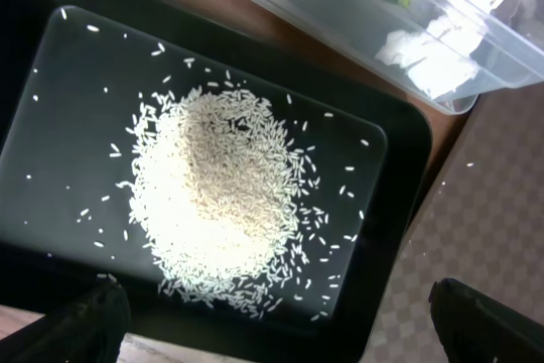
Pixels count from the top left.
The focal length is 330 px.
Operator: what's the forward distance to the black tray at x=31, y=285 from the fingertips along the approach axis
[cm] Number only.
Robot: 8.0
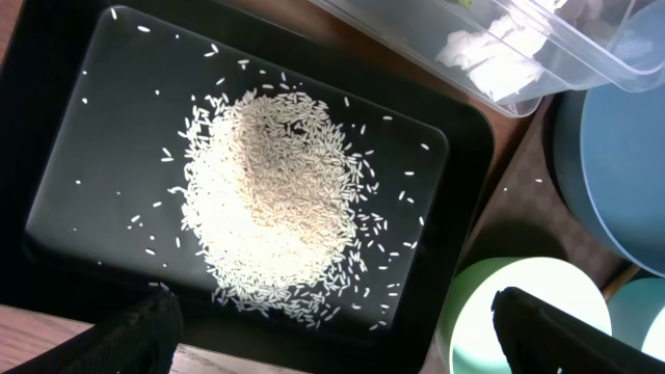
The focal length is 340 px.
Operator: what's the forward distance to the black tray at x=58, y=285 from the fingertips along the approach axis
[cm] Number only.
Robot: 8.2
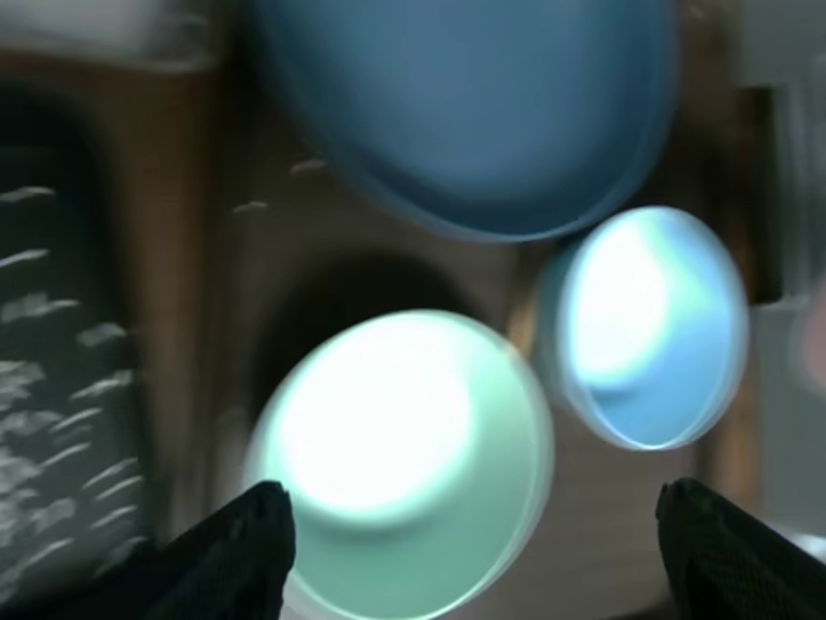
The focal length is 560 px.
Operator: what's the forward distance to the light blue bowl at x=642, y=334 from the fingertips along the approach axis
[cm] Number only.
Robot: 21.9
